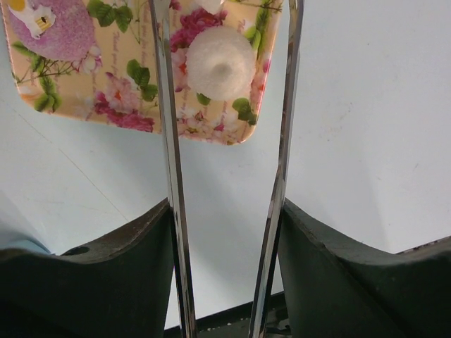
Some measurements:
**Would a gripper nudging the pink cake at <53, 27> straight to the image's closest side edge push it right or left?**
Left.

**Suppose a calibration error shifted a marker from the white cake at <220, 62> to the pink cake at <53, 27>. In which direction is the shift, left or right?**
Left.

